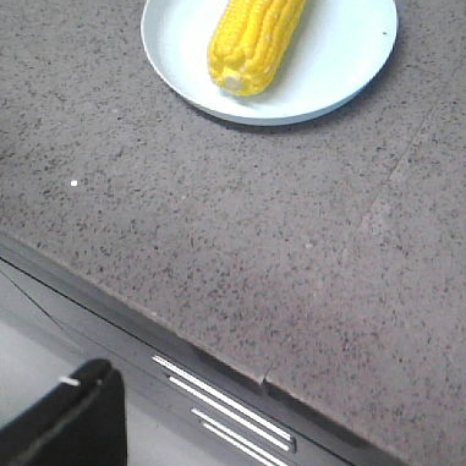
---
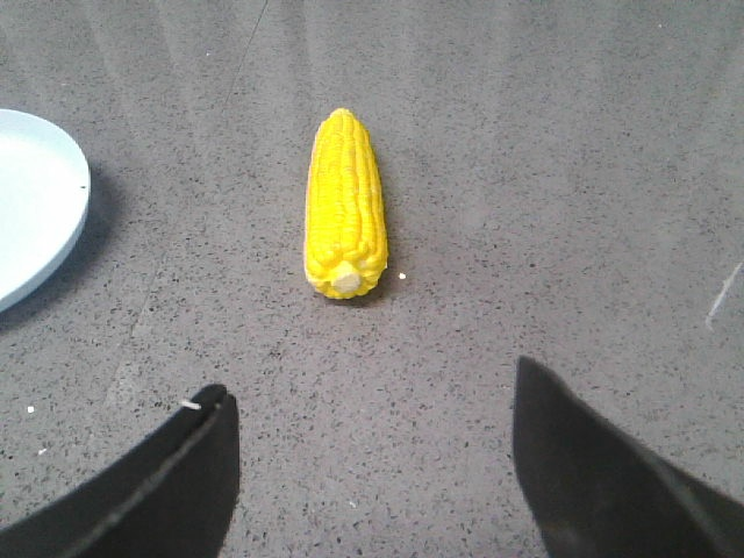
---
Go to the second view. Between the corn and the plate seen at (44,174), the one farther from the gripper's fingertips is the plate.
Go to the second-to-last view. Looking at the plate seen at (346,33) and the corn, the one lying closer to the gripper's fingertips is the corn.
